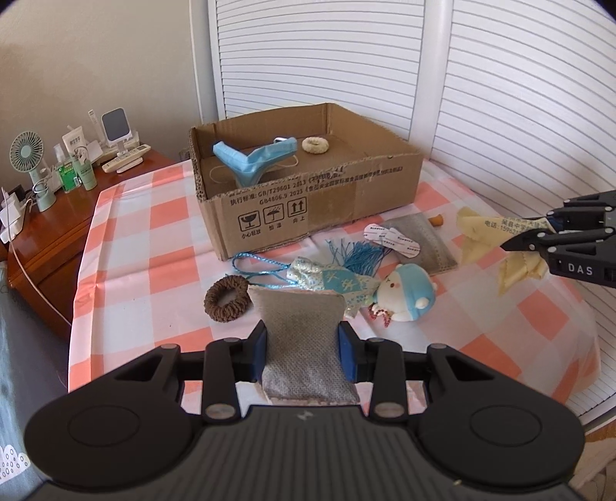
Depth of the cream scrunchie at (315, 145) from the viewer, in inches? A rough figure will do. 18 in
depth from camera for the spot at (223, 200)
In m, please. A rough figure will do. 0.24 m
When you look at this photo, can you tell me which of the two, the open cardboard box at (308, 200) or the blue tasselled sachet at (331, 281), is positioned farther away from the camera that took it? The open cardboard box
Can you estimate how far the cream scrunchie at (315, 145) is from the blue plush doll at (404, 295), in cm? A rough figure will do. 33 cm
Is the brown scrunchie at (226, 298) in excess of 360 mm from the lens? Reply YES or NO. NO
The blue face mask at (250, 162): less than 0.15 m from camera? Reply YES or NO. NO
